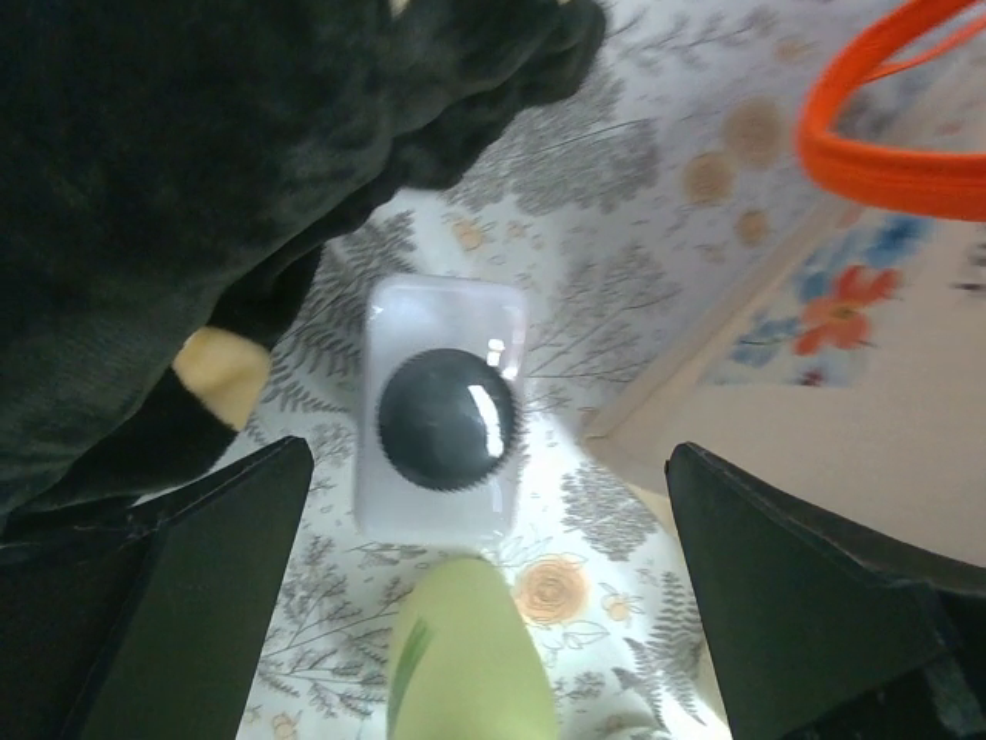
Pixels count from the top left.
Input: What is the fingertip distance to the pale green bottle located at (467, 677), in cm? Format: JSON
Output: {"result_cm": 11.4}
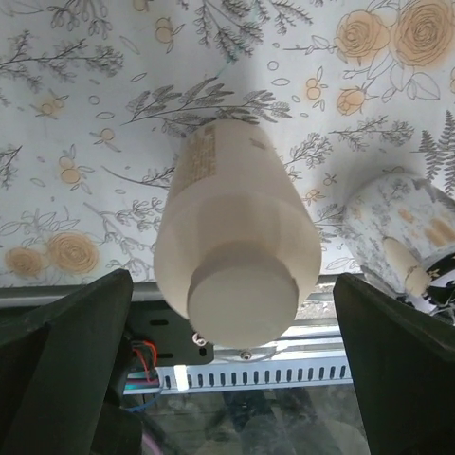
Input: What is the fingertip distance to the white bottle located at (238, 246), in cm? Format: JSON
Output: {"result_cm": 2.5}
